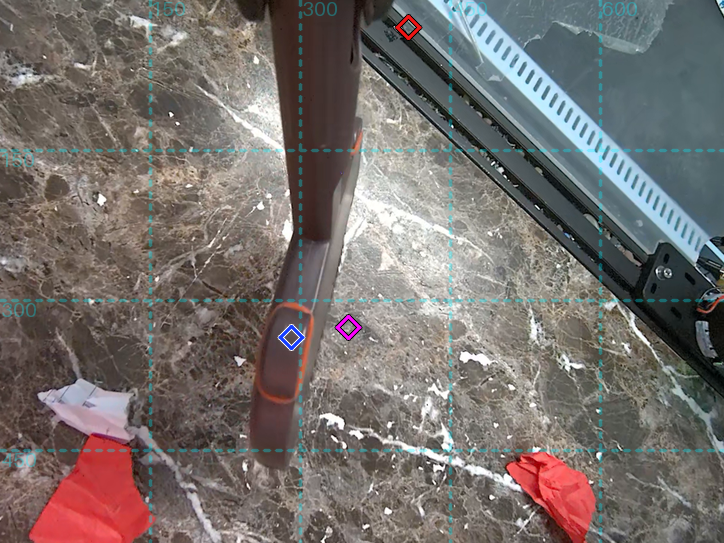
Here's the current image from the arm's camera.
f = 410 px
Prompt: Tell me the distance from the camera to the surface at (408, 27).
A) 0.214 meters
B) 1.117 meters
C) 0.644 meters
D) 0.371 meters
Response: D) 0.371 meters

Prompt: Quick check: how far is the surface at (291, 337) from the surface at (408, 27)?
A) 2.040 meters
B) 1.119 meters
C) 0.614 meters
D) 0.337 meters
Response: D) 0.337 meters

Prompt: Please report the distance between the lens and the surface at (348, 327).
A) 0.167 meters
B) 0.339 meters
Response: B) 0.339 meters

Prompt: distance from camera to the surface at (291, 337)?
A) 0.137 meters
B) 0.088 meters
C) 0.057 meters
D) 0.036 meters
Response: A) 0.137 meters

